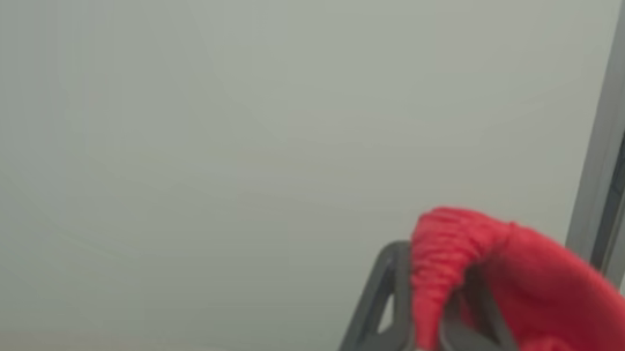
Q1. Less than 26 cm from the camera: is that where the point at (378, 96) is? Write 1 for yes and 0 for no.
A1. 0

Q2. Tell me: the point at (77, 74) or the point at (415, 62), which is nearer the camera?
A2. The point at (415, 62).

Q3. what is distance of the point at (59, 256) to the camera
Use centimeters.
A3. 74.4 cm.

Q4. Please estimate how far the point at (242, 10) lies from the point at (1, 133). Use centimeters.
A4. 32.3 cm.

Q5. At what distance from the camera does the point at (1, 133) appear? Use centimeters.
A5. 70.4 cm.

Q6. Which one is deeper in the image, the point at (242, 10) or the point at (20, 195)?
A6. The point at (20, 195).

